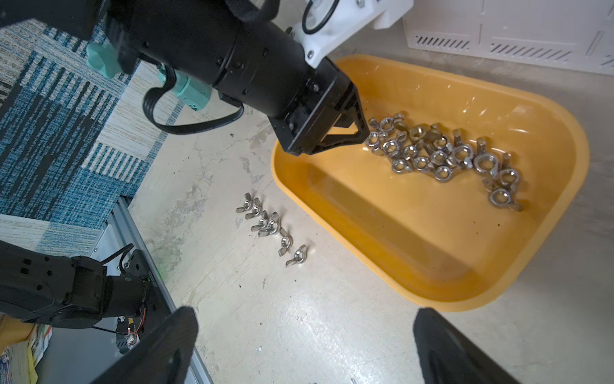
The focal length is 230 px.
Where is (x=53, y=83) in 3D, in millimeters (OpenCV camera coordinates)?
(-523, -208, 472)

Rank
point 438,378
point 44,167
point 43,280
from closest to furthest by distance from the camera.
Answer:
point 438,378
point 43,280
point 44,167

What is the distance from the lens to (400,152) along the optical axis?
0.861 feet

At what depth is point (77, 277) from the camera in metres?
0.344

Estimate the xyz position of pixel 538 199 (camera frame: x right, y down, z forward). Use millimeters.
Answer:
(194, 6, 198)

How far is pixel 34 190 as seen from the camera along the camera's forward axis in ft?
1.706

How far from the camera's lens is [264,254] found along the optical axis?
0.335m

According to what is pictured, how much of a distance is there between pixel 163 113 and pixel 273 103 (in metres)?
0.591

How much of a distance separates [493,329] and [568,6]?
0.238 meters

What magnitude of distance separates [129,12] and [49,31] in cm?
56.2

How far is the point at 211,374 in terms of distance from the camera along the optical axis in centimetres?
32.2

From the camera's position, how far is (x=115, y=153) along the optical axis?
23.30 inches

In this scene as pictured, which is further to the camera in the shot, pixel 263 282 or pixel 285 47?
pixel 263 282

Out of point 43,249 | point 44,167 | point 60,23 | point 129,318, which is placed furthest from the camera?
point 43,249

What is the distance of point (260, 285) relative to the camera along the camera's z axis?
32.3 cm

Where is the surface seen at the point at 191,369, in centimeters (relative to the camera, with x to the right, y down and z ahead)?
(-16.9, 24.2, 34.2)

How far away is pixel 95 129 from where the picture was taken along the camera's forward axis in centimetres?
54.7

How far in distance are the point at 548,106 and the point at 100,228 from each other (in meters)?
0.895

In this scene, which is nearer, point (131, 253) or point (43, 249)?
point (131, 253)

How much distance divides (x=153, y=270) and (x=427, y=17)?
579mm

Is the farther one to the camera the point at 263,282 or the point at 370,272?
the point at 263,282

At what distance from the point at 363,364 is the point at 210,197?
1.138ft

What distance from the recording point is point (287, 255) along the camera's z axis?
315 mm
